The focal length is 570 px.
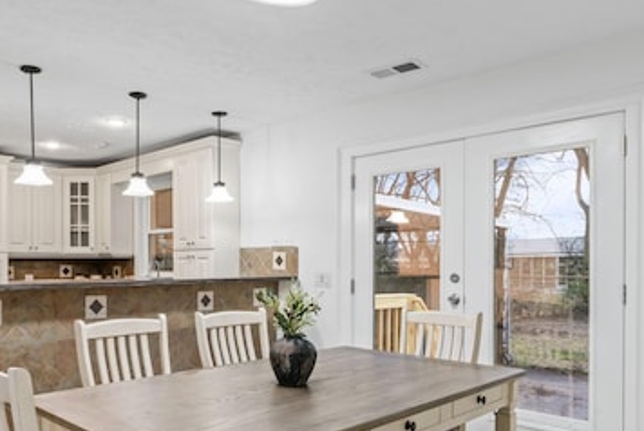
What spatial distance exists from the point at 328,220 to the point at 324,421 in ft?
9.11

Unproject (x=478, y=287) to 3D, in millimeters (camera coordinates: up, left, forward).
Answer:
(-447, -947, 3553)

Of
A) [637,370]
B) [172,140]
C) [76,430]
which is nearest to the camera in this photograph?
[76,430]

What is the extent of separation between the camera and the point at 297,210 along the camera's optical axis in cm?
455

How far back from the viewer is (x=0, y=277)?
5.13 meters

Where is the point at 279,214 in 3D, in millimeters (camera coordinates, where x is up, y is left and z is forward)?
(0, 363, 4680)

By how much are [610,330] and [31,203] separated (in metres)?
5.33

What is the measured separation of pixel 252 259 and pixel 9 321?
2.25 metres

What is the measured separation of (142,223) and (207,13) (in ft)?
12.0

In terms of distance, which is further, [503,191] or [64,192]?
[64,192]

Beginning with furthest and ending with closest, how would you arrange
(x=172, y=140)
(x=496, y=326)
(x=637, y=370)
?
1. (x=172, y=140)
2. (x=496, y=326)
3. (x=637, y=370)

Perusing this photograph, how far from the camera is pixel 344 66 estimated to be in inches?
136

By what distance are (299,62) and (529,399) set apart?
2368 millimetres

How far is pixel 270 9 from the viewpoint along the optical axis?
8.76ft

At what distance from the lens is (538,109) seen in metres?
3.38

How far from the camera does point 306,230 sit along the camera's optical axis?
4474 millimetres

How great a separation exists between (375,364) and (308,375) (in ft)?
1.70

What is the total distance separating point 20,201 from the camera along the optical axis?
5.65 metres

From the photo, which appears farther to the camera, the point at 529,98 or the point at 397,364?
the point at 529,98

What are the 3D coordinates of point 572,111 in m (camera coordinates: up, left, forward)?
(0.55, -1.33, 3.25)

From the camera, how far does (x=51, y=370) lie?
301 centimetres

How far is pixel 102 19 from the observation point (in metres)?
2.67

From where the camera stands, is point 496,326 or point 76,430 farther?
point 496,326
